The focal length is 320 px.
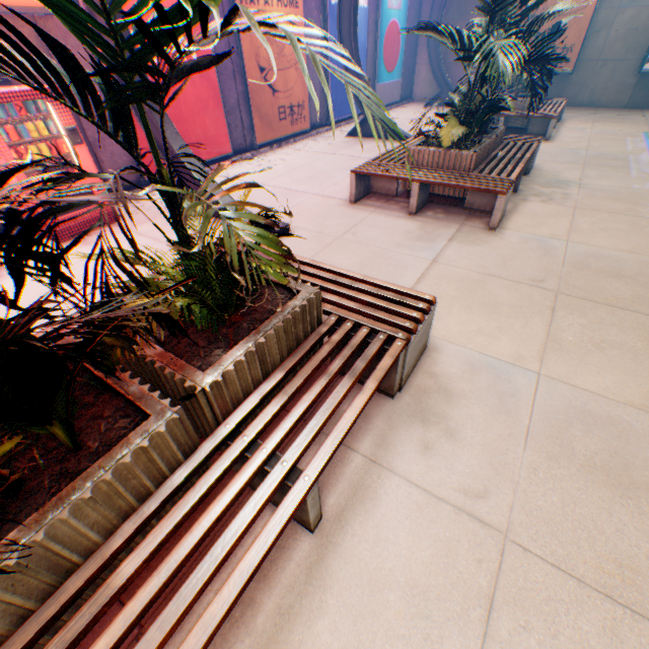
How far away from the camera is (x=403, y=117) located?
13.6 metres

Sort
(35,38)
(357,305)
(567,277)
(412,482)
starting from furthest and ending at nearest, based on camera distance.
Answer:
(35,38) → (567,277) → (357,305) → (412,482)

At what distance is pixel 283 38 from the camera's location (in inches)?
49.3

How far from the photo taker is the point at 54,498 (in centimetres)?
136

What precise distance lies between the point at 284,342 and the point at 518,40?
6994 mm

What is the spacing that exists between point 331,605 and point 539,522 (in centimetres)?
137

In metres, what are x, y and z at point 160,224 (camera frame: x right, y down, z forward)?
(-2.97, -1.81, 5.88)

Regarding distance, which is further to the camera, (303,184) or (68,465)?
(303,184)

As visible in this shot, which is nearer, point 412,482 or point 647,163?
point 412,482

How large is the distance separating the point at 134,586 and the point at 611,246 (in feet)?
21.1

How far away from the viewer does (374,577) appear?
1.85 m

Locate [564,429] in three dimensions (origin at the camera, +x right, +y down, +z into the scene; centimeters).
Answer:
(185, 81, 250)

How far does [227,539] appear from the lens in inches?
58.2

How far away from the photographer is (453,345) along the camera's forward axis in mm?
3242

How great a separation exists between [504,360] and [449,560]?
1836mm

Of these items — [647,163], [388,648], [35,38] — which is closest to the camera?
[388,648]

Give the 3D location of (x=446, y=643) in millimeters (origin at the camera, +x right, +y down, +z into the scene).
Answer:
(616, 1607, 1635)

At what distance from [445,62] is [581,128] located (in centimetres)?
806

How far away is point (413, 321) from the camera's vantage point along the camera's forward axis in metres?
2.68

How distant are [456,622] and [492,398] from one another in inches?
62.3

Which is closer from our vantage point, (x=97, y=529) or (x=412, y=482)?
(x=97, y=529)

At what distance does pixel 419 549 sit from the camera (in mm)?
1945

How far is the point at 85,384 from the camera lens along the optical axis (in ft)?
6.35
